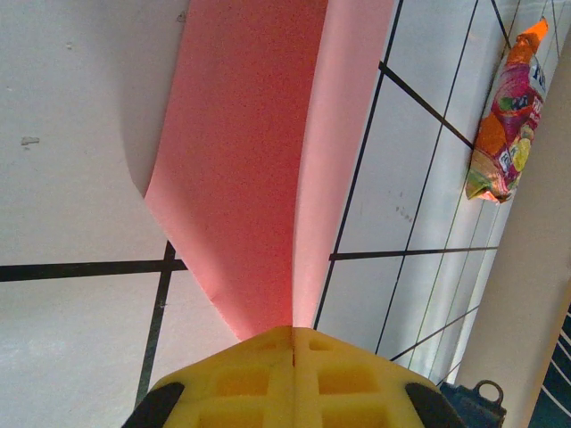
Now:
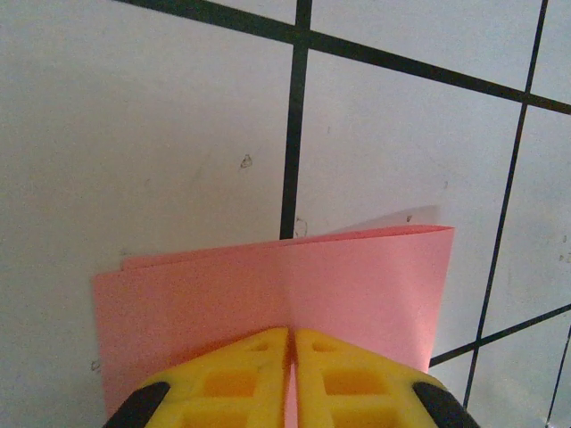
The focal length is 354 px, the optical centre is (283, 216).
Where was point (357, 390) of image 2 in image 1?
on the gripper
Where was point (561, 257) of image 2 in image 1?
[397, 208]
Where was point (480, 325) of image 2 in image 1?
[337, 242]
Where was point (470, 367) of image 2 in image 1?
[326, 276]
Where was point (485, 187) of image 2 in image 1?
[350, 126]
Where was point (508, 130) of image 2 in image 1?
[369, 88]
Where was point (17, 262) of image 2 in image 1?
out of view
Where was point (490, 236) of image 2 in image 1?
[350, 168]
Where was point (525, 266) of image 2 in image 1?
[372, 204]
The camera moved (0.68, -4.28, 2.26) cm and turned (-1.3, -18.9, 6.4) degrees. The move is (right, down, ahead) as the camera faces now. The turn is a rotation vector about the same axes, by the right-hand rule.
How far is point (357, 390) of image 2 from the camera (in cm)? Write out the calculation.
Match in image 1: it moves with the camera, so can't triangulate
Depth ≈ 7.2 cm
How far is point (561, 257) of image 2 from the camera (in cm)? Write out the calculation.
Match in image 1: (397, 208)
Lens distortion: small
Corrected for the turn = (397, 208) rotated by (1.3, 18.9, -6.4) degrees = (545, 175)
Parallax in y = 175 − 257 = -82 px
Pixels from centre = 175 − 216 = -41 px
Depth = (focal length × move down − pixels from centre × move ahead) / parallax = (354 × (-4.28) − (-41) × 2.26) / (-82) = (-1515.12 − (-92.66)) / (-82) = -1422.46 / (-82) = 17.3 cm
